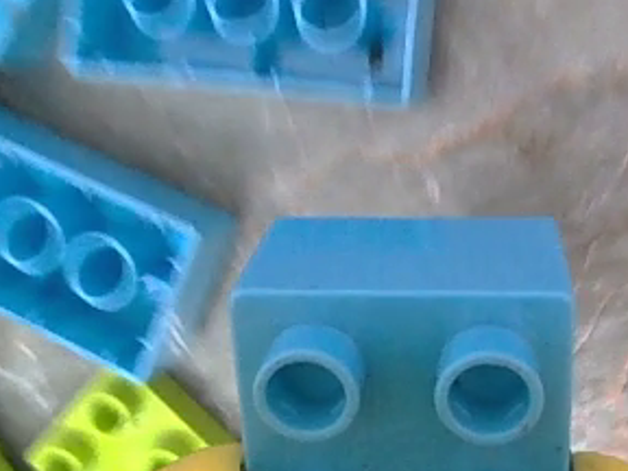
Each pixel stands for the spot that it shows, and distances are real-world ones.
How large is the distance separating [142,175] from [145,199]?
0.064ft

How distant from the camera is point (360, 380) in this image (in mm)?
78

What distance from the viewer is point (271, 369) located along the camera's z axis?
0.252ft

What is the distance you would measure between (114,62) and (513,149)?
7.6cm

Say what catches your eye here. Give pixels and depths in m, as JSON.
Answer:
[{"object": "light blue lego", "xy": [404, 469], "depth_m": 0.081}]

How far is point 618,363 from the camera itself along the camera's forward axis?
0.530ft

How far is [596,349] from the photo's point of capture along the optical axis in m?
0.163

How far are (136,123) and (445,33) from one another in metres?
0.067

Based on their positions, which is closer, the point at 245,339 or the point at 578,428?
the point at 245,339

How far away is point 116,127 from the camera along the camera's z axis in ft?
0.604

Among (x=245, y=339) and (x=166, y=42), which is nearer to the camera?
(x=245, y=339)

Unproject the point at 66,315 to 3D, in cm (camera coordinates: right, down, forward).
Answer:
(-4.6, 1.5, 16.9)

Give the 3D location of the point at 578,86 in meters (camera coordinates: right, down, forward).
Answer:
(0.050, -0.028, 0.157)

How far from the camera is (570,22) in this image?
15.5 cm

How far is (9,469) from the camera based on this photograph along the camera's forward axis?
0.644 feet

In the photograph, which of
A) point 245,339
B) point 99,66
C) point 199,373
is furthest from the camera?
point 199,373

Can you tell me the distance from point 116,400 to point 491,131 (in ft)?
0.303

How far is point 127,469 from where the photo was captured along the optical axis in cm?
18.4
